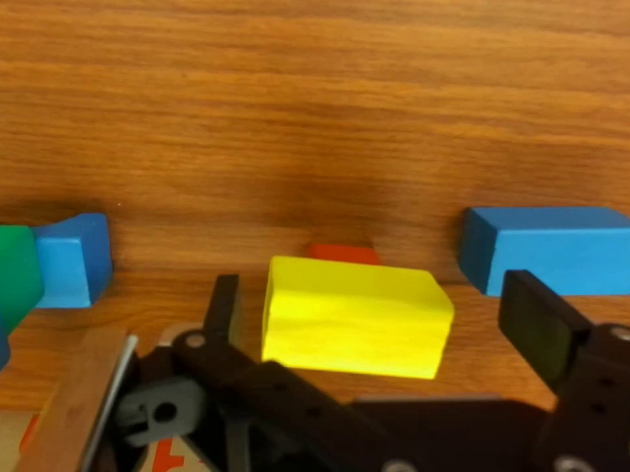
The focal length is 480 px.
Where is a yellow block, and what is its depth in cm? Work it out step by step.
Location: (357, 321)
Edges: (263, 309), (451, 327)
Size in the image = sqrt((451 - 263)**2 + (327 - 309)**2) = 189 px
Actual size ~ 6.1 cm
Distance = focal length * actual size / size in the image = 480 * 6.1 / 189 = 15.5 cm
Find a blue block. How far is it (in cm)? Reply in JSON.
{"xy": [573, 252], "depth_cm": 17.7}
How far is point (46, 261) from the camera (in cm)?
17.7
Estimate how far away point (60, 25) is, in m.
0.175
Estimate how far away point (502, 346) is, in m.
0.232
